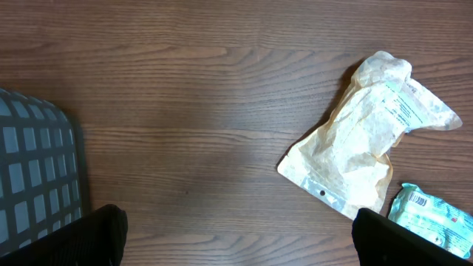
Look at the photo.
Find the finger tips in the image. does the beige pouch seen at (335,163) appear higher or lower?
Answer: Higher
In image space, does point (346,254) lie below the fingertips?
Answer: Yes
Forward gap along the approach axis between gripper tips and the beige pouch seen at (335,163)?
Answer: About 0.209m
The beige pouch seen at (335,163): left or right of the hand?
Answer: Right
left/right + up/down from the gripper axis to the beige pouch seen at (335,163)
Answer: 0.136m right; 0.111m down
